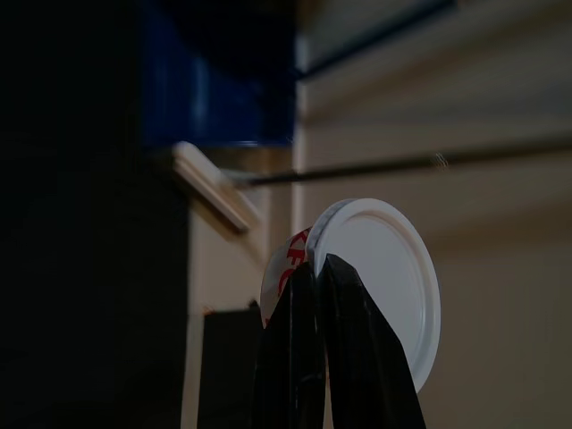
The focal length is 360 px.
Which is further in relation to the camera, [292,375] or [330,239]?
[330,239]

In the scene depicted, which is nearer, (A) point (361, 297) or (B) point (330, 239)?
(A) point (361, 297)

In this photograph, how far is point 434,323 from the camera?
0.481 ft

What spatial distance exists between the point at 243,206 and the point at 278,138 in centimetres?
18.7

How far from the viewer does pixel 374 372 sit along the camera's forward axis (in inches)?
2.72

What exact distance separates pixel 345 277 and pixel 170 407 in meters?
0.837

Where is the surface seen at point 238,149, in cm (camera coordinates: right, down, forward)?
(-11.2, -14.6, 84.0)

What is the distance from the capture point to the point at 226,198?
77.0 centimetres

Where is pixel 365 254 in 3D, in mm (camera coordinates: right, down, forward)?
(29, 16, 135)

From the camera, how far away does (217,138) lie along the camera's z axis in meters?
0.800

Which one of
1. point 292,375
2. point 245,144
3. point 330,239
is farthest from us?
point 245,144

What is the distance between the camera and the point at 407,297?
0.477ft

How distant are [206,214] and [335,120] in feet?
1.152

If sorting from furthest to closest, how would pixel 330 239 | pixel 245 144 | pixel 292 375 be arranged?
pixel 245 144
pixel 330 239
pixel 292 375

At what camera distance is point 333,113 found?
79.6 centimetres

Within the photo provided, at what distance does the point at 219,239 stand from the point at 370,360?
0.763 meters

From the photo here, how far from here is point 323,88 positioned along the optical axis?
819 mm

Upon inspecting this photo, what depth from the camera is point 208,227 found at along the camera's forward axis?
0.802 meters

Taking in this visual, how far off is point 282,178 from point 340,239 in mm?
589

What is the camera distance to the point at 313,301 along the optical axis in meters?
0.085

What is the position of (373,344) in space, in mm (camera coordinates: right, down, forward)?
(18, 27, 73)

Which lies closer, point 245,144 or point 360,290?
point 360,290

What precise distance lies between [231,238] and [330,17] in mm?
544
